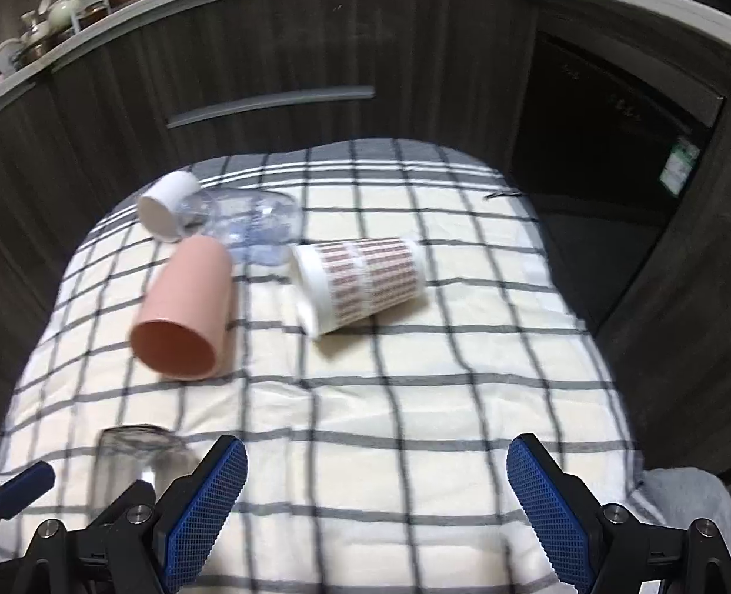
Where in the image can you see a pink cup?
(186, 313)

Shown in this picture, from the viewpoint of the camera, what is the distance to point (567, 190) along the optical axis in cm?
68.6

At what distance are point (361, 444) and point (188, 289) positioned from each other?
16.3 cm

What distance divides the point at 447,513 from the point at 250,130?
1.024m

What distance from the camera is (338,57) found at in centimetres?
77.8

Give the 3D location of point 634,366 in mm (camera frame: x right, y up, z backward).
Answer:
(455, -103, -483)

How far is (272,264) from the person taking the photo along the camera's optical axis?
1.045 ft

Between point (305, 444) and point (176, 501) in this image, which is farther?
point (305, 444)

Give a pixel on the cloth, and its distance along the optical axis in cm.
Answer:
[430, 407], 24.0 cm

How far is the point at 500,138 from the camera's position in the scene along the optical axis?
951 mm

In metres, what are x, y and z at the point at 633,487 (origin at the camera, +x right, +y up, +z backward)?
(0.198, -0.133, -0.184)

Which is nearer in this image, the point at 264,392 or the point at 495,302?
the point at 264,392

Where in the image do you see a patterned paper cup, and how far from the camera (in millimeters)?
(363, 283), 252 millimeters

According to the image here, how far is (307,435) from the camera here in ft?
0.753

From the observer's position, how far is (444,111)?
900 millimetres

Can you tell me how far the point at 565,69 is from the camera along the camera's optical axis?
0.582 meters

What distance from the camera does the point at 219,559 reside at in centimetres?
17.1

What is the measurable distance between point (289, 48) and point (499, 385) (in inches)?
35.84

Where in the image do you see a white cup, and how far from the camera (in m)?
[169,207], 0.337 m

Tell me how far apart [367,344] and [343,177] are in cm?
24.5

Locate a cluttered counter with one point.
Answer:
[41,35]

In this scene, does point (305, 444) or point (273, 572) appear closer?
point (273, 572)
